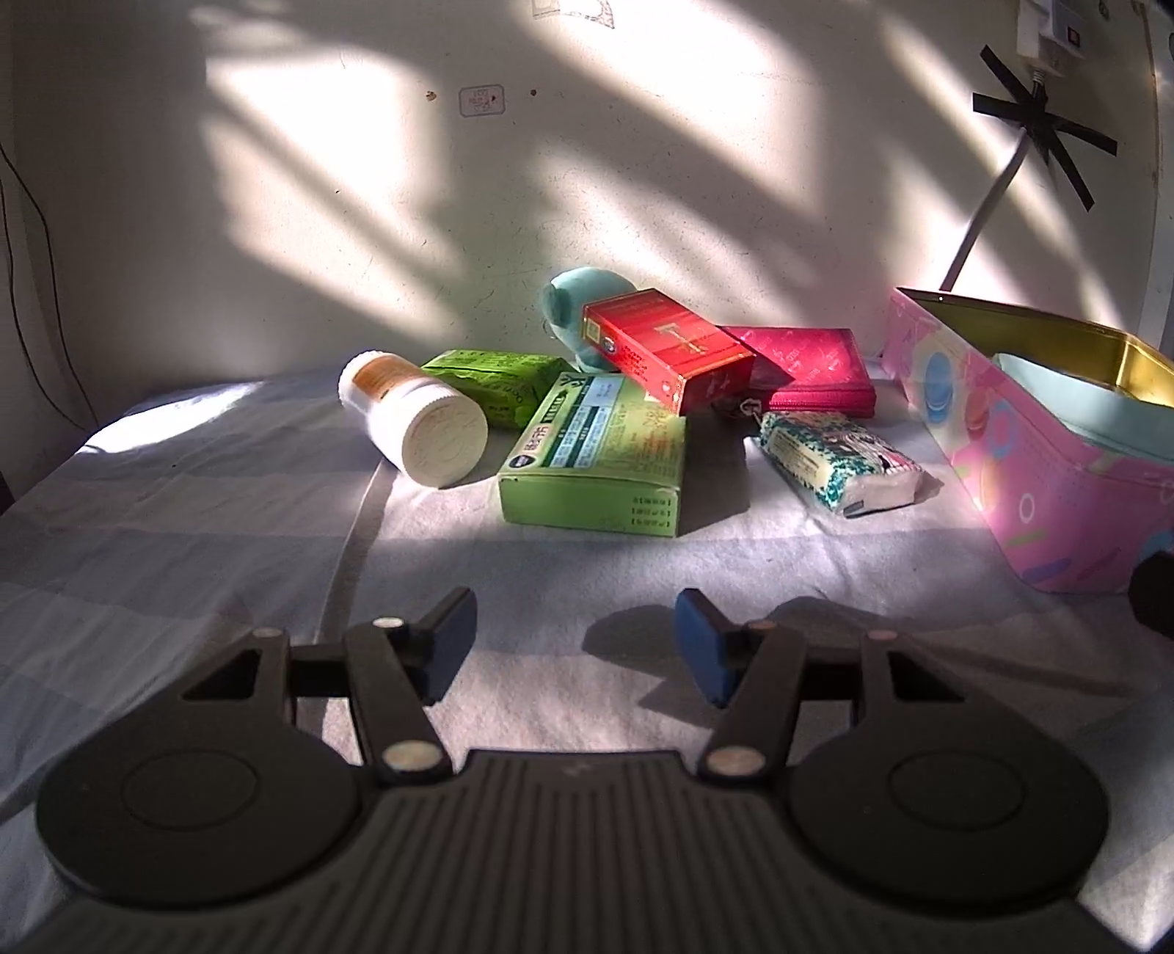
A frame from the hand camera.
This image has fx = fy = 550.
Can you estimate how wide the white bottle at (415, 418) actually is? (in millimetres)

Looks like 48 mm.

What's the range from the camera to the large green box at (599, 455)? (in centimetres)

24.2 cm from the camera.

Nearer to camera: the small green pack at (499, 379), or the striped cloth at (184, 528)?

Pretty sure it's the striped cloth.

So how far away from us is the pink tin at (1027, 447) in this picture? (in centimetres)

The camera is 18.3 cm from the pink tin at (1027, 447).

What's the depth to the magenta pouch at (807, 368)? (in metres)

The depth is 0.309 m.

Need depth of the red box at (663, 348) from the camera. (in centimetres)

The red box at (663, 348) sits about 28.0 cm away.

